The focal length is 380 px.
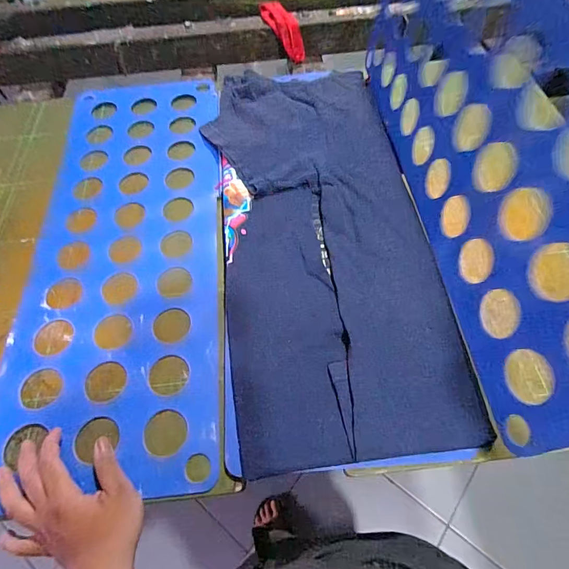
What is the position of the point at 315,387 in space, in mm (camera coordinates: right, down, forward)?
(29, 96, 355)

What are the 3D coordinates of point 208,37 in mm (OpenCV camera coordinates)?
(-129, -420, 631)

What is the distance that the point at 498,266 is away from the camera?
1.041 ft

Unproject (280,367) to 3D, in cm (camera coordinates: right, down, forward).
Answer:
(-0.4, 8.0, 36.6)

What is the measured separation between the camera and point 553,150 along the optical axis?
0.269 metres

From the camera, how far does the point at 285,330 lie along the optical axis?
38.2 centimetres

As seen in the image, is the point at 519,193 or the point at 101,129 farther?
the point at 101,129

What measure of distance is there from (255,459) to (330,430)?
71 mm

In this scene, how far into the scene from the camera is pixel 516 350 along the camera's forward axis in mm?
297

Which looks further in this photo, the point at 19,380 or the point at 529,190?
the point at 19,380

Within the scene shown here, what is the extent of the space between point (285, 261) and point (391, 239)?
12.2cm

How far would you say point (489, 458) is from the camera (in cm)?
33.1

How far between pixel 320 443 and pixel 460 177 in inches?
11.09

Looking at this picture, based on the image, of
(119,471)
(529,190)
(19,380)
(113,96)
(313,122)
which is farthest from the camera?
(113,96)

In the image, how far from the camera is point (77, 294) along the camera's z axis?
16.69 inches

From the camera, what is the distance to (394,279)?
39.8 cm

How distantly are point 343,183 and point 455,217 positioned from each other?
0.146 metres

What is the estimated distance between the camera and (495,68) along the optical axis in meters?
0.324

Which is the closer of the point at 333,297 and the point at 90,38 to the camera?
the point at 333,297

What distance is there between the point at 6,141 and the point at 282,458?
1.915 ft

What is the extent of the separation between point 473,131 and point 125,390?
411mm

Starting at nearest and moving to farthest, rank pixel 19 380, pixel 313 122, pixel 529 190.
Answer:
pixel 529 190
pixel 19 380
pixel 313 122

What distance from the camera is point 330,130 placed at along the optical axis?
1.680 ft
